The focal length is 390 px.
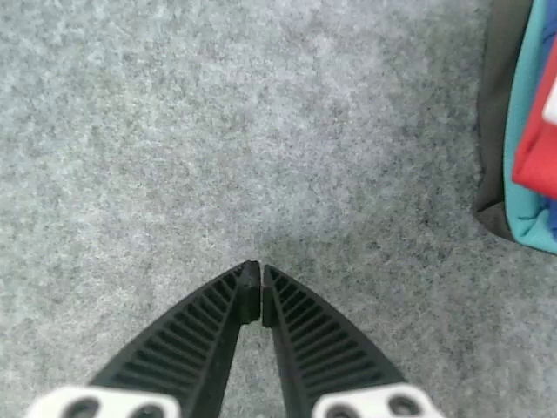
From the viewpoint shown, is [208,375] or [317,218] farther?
[317,218]

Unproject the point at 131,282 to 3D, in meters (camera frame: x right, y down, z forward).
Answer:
(-0.055, 0.026, 0.139)

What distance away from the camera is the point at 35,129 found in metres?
0.144

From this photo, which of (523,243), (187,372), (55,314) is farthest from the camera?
(55,314)

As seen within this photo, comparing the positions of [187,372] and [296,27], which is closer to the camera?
[187,372]

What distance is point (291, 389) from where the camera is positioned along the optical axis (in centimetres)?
8.8

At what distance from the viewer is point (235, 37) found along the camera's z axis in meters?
0.147

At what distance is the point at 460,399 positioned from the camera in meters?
0.134

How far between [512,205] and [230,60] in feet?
0.352

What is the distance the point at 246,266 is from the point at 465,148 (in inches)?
3.49

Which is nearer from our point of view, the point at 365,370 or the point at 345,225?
the point at 365,370

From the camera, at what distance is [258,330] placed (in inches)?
5.38

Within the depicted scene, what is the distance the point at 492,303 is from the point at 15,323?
0.167 meters

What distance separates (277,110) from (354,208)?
4.6cm

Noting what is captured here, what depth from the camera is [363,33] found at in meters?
0.146

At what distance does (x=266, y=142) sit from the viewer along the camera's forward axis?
0.469ft

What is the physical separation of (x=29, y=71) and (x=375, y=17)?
0.428 feet

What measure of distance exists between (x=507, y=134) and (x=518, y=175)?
4.3 cm

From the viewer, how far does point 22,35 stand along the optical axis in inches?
5.80

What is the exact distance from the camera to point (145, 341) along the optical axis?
3.57 inches

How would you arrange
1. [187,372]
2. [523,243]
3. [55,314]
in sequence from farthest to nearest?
1. [55,314]
2. [523,243]
3. [187,372]

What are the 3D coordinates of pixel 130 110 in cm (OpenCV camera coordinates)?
(-5.7, -3.6, 14.4)

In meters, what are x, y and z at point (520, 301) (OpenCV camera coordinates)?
(0.081, 0.032, 0.137)
